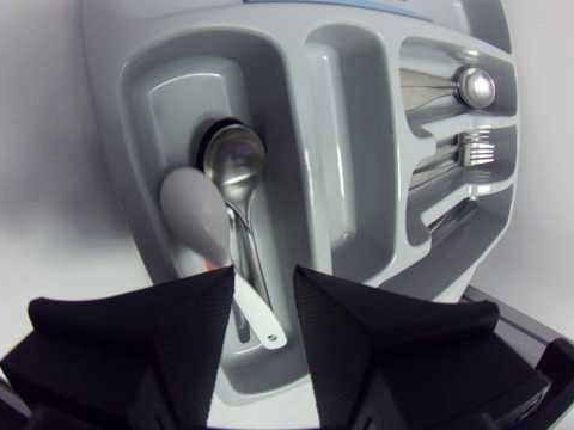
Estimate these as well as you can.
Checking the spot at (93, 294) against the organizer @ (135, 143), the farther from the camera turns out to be the spot at (93, 294).
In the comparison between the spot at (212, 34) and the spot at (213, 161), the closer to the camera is the spot at (212, 34).
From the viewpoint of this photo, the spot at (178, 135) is 10.8 centimetres away.
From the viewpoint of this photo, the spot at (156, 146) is 10.3 centimetres away.
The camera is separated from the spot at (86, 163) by 9.3 centimetres.
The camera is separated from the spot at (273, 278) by 14.9 centimetres.
